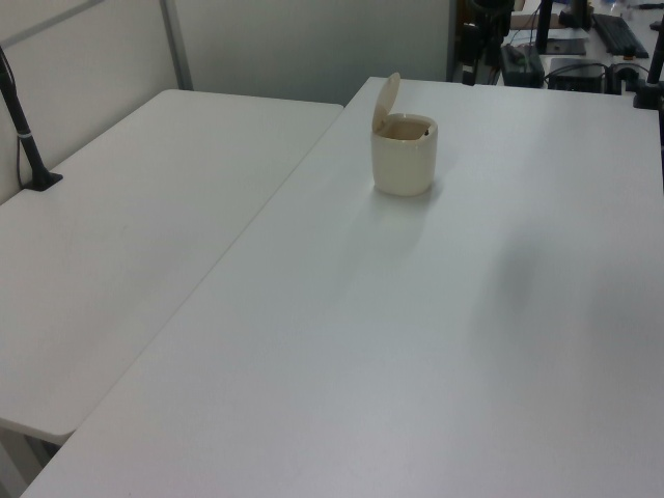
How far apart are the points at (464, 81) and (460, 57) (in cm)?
5.0
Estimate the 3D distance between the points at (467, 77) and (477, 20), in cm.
8.9
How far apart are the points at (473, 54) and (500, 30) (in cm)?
9.1
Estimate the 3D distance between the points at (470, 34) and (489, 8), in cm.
4.8
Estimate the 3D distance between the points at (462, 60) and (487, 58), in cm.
12.3
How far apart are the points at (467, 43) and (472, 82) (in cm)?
7.5
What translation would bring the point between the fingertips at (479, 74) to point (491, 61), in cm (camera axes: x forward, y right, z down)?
2.4, 2.5, -2.8
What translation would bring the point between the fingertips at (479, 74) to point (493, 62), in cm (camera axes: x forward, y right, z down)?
2.2, 2.9, -2.6
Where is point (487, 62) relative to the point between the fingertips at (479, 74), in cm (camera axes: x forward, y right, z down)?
2.9, 1.9, -2.8
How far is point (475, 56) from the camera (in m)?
0.99
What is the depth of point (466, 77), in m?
1.03
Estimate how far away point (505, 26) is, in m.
1.07
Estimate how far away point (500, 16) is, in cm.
102.5
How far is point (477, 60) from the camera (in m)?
1.01
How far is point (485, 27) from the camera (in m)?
0.99
